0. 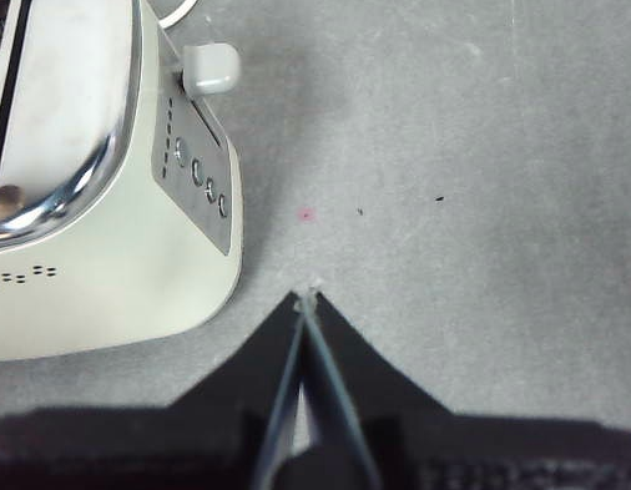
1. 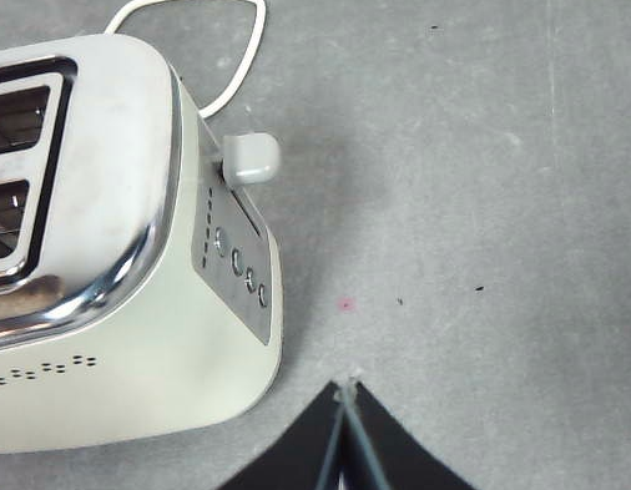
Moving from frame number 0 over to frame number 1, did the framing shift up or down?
up
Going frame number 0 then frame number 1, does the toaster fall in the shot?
yes
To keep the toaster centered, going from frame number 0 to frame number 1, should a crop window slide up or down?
down
